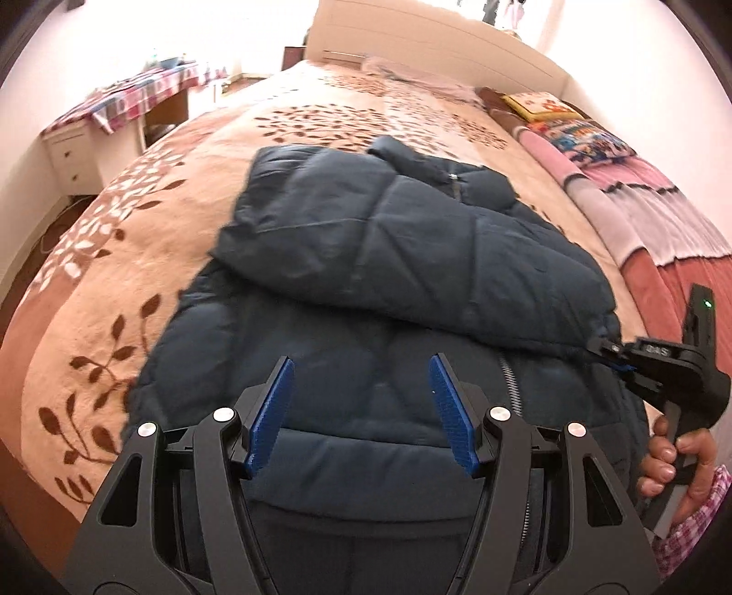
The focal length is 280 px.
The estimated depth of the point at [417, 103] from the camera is 81.5 centimeters.
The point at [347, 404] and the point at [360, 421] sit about 1.3 centimeters from each other.
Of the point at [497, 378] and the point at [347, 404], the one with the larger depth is the point at [497, 378].
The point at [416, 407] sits 15.6 centimeters from the camera.
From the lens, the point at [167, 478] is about 5.0 centimeters away.
